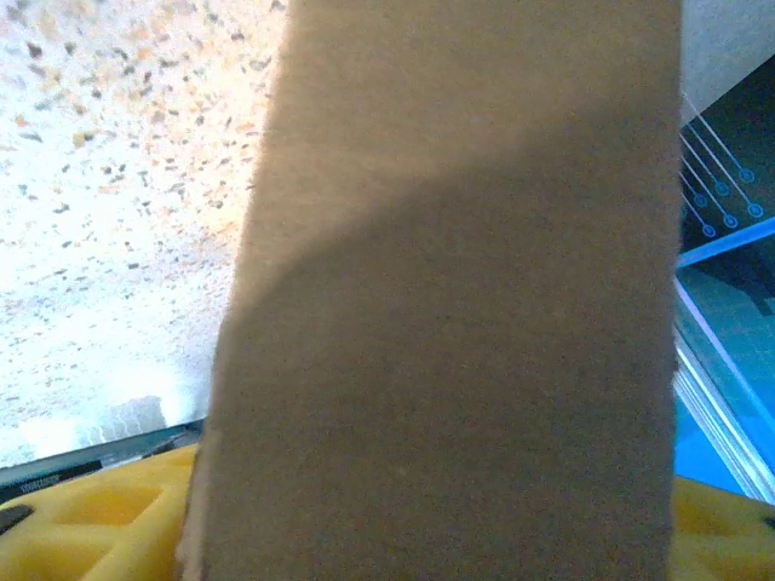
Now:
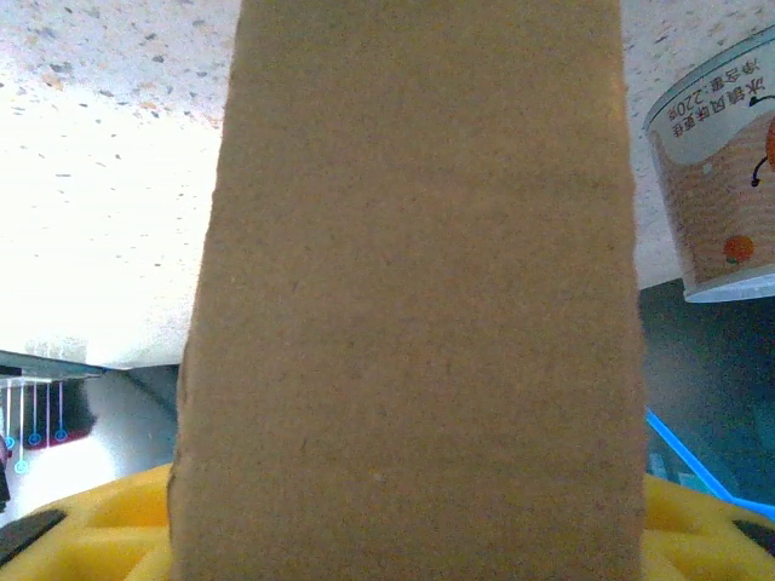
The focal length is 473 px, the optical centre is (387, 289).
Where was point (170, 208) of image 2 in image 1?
[48, 112]
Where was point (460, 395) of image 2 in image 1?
moved
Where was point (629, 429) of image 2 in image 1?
moved
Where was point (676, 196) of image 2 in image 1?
out of view
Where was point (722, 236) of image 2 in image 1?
out of view
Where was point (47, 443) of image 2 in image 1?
hidden
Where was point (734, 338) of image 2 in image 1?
out of view
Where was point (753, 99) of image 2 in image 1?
out of view
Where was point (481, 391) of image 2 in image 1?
moved
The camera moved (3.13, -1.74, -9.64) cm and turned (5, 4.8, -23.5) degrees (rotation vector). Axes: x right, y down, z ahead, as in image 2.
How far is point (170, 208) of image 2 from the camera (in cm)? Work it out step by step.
Match in image 1: (48, 112)
Lens distortion: small
With the camera's turn undone = (48, 112) rotated by (-5, -4.8, 23.5) degrees = (96, 19)
Shift in y = 19 − 208 = -189 px
Pixels from centre = 19 − 289 = -270 px
Depth = (focal length × move down − pixels from centre × move ahead) ÷ shift = (473 × (-1.74) − (-270) × (-9.64)) ÷ (-189) = (-823.02 − 2602.8) ÷ (-189) = -3425.82 ÷ (-189) = 18.1 cm
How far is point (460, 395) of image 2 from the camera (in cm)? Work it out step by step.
Match in image 1: it moved, so can't triangulate
Depth ≈ 5.0 cm
